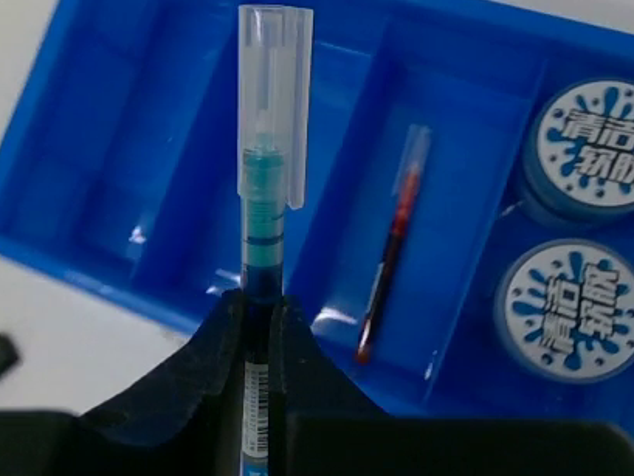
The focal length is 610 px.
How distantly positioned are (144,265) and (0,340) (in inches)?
5.56

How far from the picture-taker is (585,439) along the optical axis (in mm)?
34

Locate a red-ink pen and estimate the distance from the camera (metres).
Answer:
(389, 245), 0.353 metres

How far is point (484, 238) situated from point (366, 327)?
90 mm

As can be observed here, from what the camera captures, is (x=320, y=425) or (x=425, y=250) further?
(x=425, y=250)

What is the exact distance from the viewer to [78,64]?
343 mm

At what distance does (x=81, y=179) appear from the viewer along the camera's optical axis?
1.253 feet

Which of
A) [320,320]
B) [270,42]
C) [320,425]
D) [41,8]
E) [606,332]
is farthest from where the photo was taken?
[41,8]

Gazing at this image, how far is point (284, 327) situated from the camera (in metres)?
0.12

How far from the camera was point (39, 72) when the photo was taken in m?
0.32

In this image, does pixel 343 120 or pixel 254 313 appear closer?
pixel 254 313

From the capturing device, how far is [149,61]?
1.316 feet

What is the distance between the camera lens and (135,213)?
391 millimetres

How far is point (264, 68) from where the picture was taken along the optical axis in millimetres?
118

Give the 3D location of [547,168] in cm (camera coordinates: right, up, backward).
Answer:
(10.5, 3.2, -28.2)

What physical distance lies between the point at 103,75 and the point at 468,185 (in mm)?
231

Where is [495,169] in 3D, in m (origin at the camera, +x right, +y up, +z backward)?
(0.102, 0.039, -0.354)

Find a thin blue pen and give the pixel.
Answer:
(267,202)

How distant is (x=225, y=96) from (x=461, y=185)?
0.15 metres
